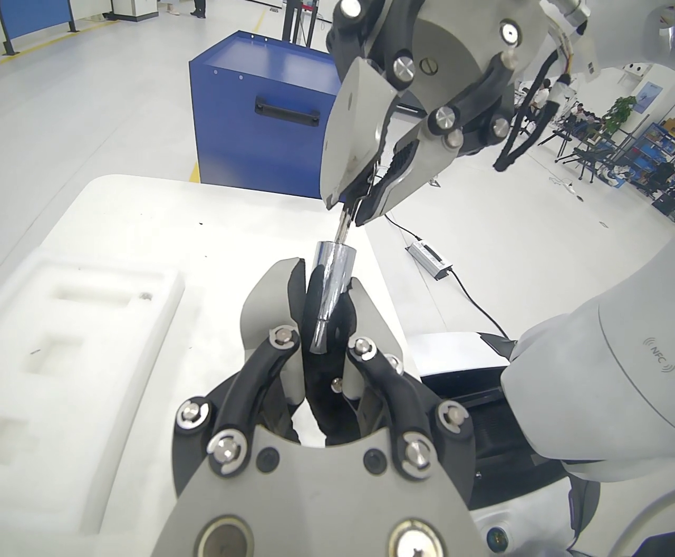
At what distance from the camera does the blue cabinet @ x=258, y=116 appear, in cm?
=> Roughly 54.8 cm from the viewpoint.
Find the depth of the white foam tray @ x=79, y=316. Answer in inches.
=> The camera is 11.7 in from the white foam tray @ x=79, y=316.
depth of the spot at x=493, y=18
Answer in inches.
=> 3.4 in.
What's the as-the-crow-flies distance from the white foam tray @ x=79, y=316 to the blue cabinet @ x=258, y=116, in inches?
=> roughly 20.0 in
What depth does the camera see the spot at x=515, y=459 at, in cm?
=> The camera is 60.2 cm from the spot at x=515, y=459.
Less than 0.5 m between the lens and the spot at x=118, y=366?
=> yep
